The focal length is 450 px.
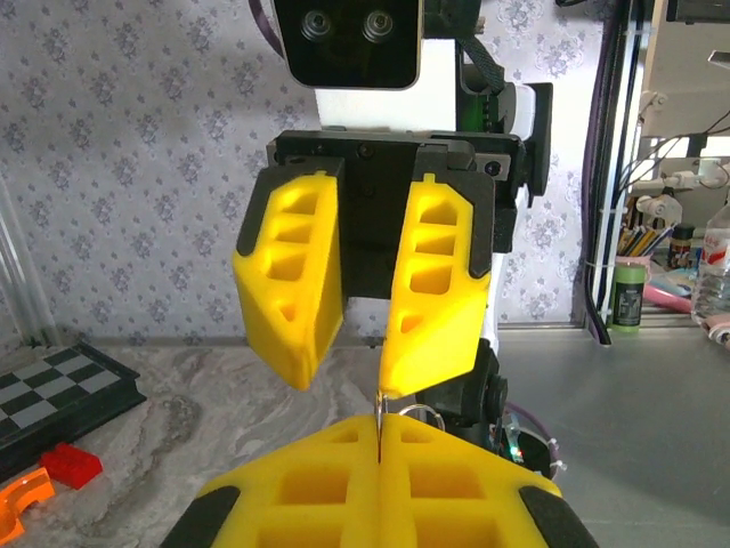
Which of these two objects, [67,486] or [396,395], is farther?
[67,486]

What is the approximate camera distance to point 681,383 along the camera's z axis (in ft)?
1.98

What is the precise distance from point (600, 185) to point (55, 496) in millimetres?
796

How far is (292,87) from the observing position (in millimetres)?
676

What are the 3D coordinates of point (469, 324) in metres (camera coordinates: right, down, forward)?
(0.026, 0.013, 0.117)

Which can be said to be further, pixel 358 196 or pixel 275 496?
pixel 358 196

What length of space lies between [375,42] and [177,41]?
2.191 feet

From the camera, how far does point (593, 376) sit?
2.060 feet

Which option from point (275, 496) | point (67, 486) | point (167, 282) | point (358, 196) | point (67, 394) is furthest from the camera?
point (167, 282)

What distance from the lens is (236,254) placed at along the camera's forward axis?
0.12m

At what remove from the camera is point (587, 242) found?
0.70 m

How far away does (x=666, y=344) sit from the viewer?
27.32 inches

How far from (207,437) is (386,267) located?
1.560 ft

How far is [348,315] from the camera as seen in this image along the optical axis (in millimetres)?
808

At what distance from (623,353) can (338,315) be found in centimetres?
66.5

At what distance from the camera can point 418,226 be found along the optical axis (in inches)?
5.03

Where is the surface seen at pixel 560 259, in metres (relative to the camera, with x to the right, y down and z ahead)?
(0.314, -0.025, 0.736)
